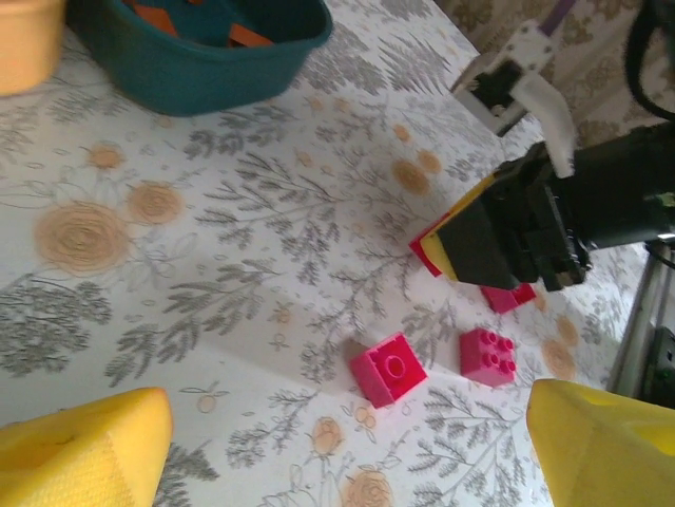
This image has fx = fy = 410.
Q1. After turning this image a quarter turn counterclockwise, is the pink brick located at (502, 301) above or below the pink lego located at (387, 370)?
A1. Above

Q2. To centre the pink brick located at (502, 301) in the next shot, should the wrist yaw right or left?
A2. Right

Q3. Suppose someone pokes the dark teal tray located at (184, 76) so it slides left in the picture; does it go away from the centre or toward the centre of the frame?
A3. Away from the centre

